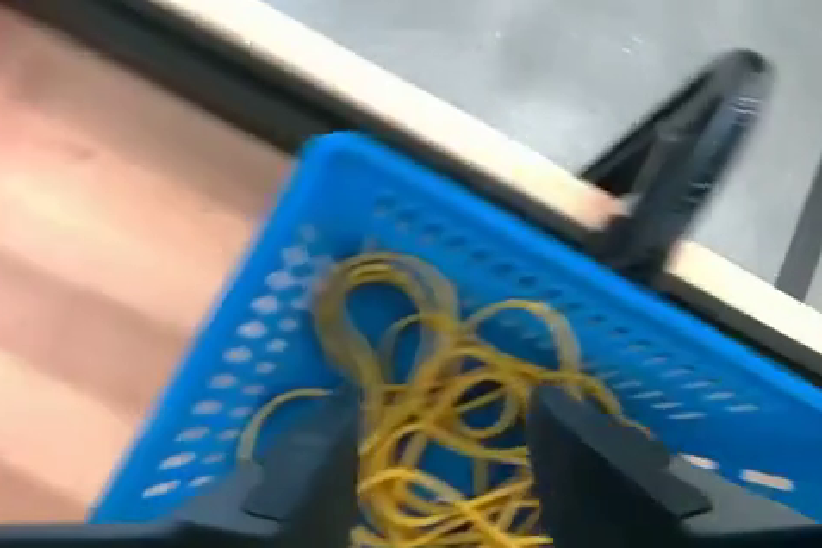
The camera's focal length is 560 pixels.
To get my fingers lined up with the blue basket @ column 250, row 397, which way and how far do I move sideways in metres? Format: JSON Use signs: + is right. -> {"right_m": -0.053}
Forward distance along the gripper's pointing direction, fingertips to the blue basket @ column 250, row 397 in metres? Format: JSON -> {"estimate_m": 0.046}
